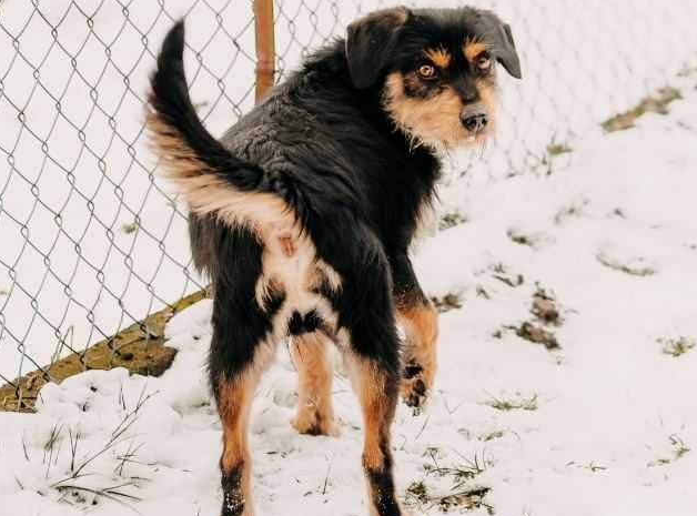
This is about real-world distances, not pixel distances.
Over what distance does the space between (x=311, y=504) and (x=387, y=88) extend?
129 centimetres

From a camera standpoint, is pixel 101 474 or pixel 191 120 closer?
pixel 191 120

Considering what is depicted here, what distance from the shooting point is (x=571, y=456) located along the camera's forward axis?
3398mm

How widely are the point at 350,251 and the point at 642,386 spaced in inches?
64.8

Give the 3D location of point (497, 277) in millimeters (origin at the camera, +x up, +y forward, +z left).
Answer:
(-86, 4514, -646)

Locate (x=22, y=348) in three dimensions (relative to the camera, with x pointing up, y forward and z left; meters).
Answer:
(-0.31, 3.68, 1.13)

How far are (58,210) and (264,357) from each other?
2.32 meters

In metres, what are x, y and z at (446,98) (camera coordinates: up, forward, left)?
(0.49, 3.20, -0.30)

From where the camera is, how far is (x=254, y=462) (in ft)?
11.0

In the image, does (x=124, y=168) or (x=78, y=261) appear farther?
(x=124, y=168)

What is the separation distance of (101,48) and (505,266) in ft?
9.17

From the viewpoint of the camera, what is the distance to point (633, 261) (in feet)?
15.7

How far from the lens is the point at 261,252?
2.68 metres

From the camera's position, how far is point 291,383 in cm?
380

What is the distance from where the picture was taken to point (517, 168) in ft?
18.1

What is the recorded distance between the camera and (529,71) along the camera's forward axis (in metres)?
6.43

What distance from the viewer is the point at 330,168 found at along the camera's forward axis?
2.81 metres

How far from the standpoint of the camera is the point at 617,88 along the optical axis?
6.36m

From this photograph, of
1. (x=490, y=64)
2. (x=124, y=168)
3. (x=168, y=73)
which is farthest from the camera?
(x=124, y=168)

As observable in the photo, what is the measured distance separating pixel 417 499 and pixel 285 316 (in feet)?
2.57

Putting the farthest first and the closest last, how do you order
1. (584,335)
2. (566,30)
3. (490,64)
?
(566,30)
(584,335)
(490,64)

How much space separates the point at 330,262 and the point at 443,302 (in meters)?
1.76
